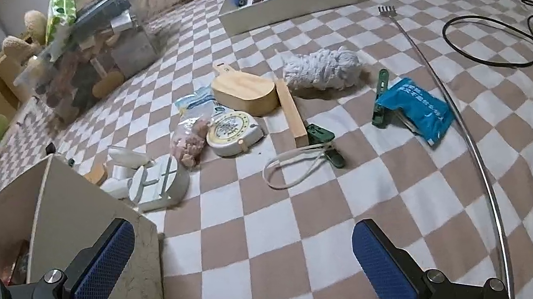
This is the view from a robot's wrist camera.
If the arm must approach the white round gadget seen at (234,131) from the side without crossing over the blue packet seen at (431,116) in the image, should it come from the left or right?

Left

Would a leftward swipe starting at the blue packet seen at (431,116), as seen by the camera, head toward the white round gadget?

Yes

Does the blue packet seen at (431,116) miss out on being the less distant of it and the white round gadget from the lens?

No

